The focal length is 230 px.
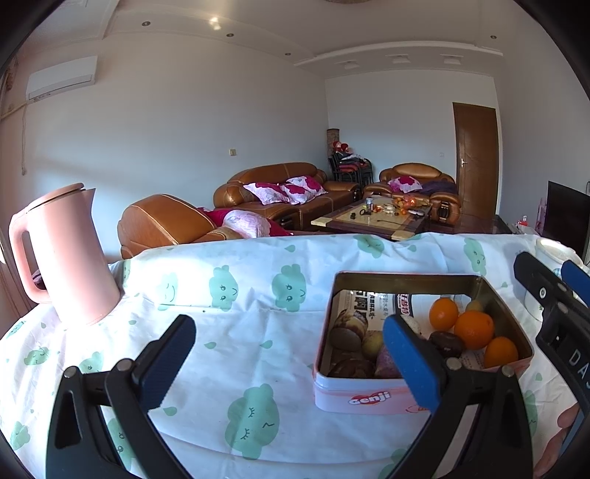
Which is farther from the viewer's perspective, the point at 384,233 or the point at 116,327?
the point at 384,233

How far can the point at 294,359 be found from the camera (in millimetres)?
201

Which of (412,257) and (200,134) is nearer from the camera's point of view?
(412,257)

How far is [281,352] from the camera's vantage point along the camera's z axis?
0.210 m

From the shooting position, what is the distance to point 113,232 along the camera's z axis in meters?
1.690

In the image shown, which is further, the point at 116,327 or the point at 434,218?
the point at 434,218

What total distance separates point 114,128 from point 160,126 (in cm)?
52.8

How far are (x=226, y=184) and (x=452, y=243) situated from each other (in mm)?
2623

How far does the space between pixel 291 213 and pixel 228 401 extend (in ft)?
7.003

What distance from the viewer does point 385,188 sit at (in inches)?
124.00

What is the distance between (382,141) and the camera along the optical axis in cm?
365.8

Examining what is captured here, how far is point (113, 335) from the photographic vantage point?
0.222 metres

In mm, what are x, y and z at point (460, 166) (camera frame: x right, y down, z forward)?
(3088, -1537, 2957)

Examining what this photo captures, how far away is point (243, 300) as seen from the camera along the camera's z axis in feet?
0.946

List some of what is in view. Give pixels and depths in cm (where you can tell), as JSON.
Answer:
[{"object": "pink tin box", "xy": [368, 396], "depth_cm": 12.5}, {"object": "pink kettle", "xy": [62, 258]}]

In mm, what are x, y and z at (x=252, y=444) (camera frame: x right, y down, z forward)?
(-26, 141, 119)

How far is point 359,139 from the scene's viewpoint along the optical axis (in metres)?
3.901

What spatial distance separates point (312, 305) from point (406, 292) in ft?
0.395
